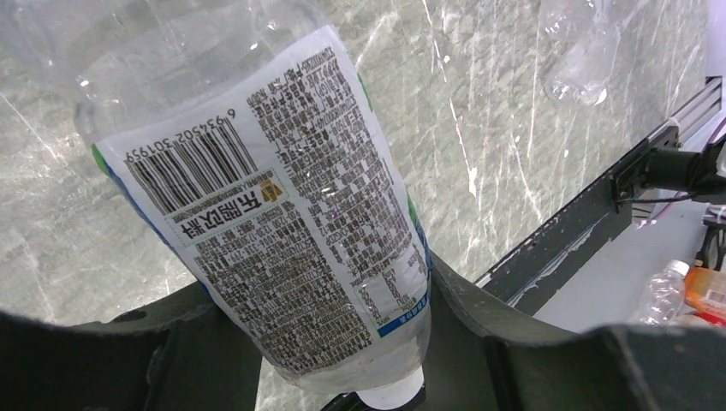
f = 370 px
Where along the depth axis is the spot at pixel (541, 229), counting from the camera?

49.9 cm

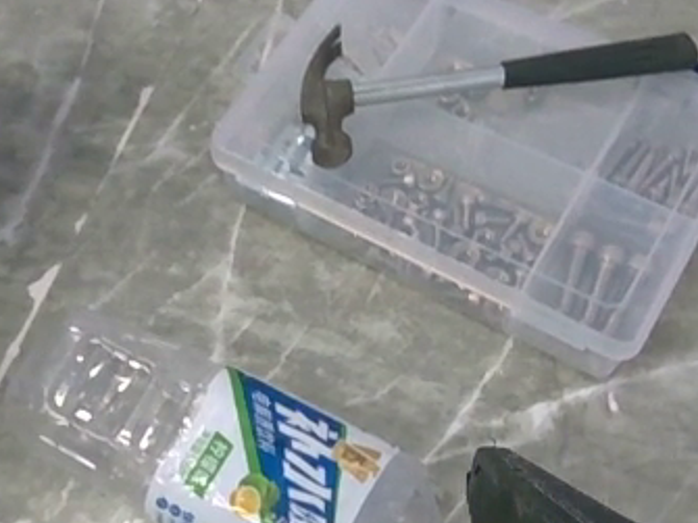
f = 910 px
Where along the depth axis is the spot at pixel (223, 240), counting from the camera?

43.1 cm

